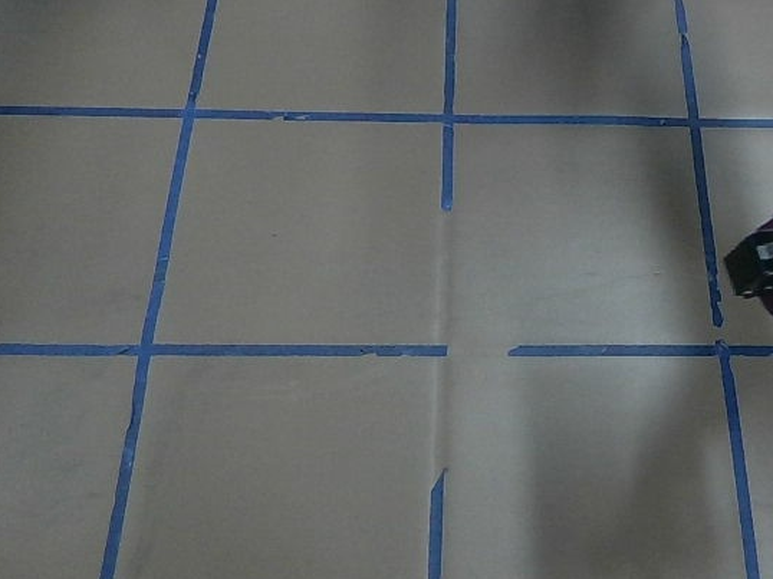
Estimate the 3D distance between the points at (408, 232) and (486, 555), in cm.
29.0
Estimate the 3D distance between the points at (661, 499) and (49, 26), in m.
0.746
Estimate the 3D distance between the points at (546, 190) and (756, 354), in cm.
24.1
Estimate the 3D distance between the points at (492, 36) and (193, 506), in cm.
52.3
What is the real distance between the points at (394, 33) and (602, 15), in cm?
21.7
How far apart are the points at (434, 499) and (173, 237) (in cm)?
33.3
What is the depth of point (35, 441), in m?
0.799
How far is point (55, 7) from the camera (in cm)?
101.6
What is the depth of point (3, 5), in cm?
101.4
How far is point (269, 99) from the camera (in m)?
0.975
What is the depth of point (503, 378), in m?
0.840
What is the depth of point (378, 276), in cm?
88.5
